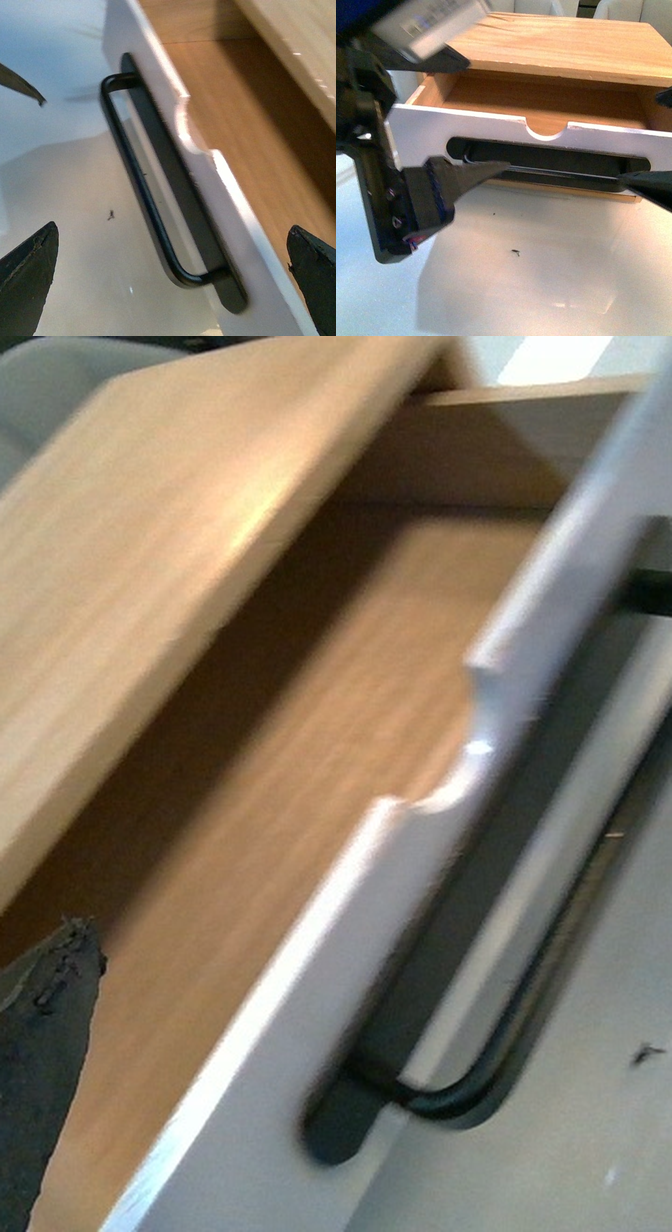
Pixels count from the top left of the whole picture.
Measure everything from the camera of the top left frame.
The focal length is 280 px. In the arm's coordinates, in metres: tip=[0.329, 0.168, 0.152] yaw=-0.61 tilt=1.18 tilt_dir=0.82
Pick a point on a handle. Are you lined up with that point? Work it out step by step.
Handle: at (136, 182)
Going straight down, the gripper lands at: (79, 321)
Error right in the image: about 0.001 m
Error up in the image: about 0.054 m
Image right, in the arm's axes = (cos(yaw), sin(yaw)) = (cos(-0.61), sin(-0.61)) = (0.820, -0.573)
Image up, in the arm's axes = (-sin(yaw), cos(yaw)) = (0.573, 0.820)
Move = error right * image right + error up * image up = 0.001 * (0.820, -0.573) + 0.054 * (0.573, 0.820) = (0.032, 0.044) m
Goal = tip + move = (0.329, 0.168) + (0.032, 0.044) = (0.361, 0.212) m
Distance to move = sqrt(0.032^2 + 0.044^2) = 0.054 m
Lined up (within 0.02 m)? 0.054 >= 0.02, so no
